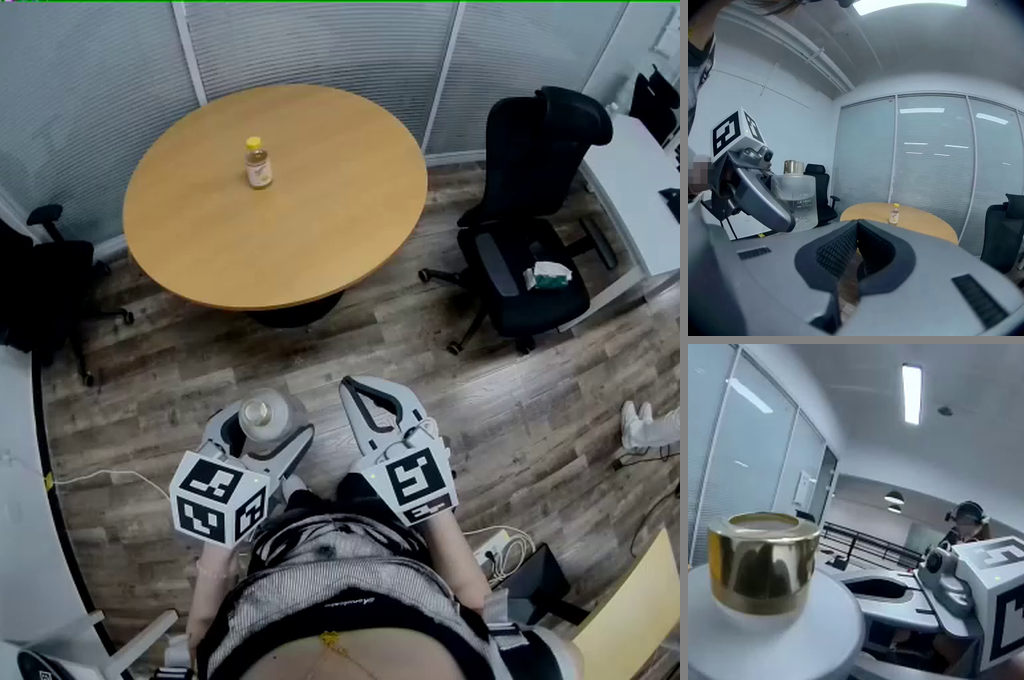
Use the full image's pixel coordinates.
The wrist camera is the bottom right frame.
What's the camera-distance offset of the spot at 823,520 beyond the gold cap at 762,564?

4.5 meters, approximately.

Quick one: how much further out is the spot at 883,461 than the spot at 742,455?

My estimate is 2.6 meters.

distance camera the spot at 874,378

3.0 meters, roughly.

